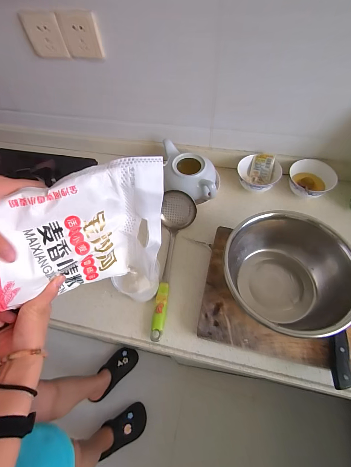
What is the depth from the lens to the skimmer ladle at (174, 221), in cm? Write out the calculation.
Opposite edges: (181, 191), (156, 342)
Physical size across the line of sight ~ 34.9 cm
Size in pixels = sqrt((181 - 156)**2 + (342 - 191)**2) = 153 px
Focal length ~ 250 px
Depth = focal length * physical size / size in pixels = 250 * 34.9 / 153 = 57.0 cm
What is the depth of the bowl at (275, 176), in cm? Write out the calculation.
Opposite edges: (237, 172), (282, 172)
Physical size across the line of sight ~ 12.5 cm
Size in pixels = 282 - 237 = 45 px
Depth = focal length * physical size / size in pixels = 250 * 12.5 / 45 = 69.4 cm
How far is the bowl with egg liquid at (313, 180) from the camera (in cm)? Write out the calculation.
Opposite edges: (289, 178), (338, 178)
Physical size across the line of sight ~ 13.0 cm
Size in pixels = 338 - 289 = 49 px
Depth = focal length * physical size / size in pixels = 250 * 13.0 / 49 = 66.3 cm
